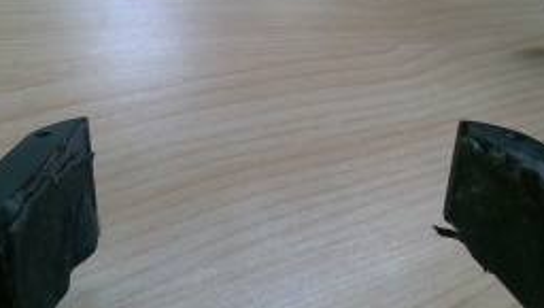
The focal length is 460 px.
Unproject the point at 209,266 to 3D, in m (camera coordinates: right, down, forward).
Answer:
(-0.018, 0.031, 0.127)

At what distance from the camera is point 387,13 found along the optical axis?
0.26 m

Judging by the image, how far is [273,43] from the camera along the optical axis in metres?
0.21

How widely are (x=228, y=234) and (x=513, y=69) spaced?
192 millimetres

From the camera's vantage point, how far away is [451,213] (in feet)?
0.33

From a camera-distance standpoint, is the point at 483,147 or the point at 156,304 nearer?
the point at 483,147

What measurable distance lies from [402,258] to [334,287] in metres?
0.03

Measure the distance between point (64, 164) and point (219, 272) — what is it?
62 mm

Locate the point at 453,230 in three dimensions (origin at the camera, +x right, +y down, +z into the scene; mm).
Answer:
(61, 26, 163)

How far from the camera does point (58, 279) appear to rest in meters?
0.08

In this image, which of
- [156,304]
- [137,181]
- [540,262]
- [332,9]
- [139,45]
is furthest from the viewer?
[332,9]

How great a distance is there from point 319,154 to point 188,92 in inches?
2.12

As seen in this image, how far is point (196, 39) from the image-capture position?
0.641 ft

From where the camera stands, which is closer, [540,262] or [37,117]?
[540,262]

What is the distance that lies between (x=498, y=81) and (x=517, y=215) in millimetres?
177

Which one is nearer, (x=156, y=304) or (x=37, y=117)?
(x=156, y=304)

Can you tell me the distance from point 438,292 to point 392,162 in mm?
51

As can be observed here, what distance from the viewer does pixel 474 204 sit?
93 mm

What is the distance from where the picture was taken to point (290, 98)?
0.608ft

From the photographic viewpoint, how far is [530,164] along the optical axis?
3.13 inches

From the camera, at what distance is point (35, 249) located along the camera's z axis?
0.07m

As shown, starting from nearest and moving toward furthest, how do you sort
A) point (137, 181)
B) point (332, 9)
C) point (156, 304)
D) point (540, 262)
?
point (540, 262), point (156, 304), point (137, 181), point (332, 9)

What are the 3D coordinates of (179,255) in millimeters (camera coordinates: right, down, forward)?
(-26, 28, 127)
